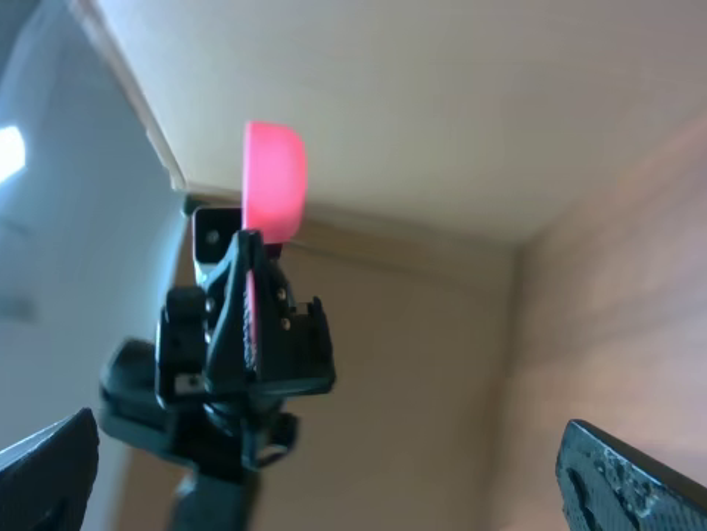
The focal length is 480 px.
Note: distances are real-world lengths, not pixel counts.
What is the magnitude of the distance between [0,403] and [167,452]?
2.436 m

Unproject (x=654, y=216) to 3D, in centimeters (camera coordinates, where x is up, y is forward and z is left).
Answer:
(6.3, 62.4, -38.3)

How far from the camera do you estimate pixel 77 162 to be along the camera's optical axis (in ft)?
7.731

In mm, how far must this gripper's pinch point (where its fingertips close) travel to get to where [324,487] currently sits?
954

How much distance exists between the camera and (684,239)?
1.850 feet

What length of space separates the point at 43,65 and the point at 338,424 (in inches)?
93.81

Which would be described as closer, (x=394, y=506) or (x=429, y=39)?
(x=429, y=39)

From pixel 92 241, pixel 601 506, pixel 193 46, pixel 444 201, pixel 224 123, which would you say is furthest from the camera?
pixel 92 241

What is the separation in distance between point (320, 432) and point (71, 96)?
2.353m

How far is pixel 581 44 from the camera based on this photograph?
50.8 cm

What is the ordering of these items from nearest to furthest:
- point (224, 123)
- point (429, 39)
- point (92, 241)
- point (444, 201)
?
1. point (429, 39)
2. point (224, 123)
3. point (444, 201)
4. point (92, 241)

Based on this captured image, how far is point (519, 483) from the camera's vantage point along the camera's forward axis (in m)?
0.838

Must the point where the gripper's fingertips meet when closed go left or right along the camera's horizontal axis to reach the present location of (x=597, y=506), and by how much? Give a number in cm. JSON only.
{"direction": "right", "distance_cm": 4.7}

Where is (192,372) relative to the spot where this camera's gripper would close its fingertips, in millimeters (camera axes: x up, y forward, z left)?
(-26, 174, 87)

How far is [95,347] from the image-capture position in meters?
2.226

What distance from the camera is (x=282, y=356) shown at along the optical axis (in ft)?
0.826

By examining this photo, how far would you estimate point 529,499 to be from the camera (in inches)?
30.91

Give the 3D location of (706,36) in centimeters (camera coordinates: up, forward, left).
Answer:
(21.9, 47.1, -33.7)

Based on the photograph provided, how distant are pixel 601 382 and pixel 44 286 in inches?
96.17

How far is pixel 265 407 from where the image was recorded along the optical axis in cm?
29.4

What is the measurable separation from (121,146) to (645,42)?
243.9 cm

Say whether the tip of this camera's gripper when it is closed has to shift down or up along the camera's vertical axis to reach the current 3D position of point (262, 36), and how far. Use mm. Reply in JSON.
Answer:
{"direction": "up", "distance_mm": 318}

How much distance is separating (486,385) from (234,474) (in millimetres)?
779

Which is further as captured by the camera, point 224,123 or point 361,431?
point 361,431

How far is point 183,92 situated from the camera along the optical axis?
730mm

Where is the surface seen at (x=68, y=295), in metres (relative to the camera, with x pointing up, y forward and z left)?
(-0.148, 2.258, 1.395)

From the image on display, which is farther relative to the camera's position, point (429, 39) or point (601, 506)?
point (429, 39)
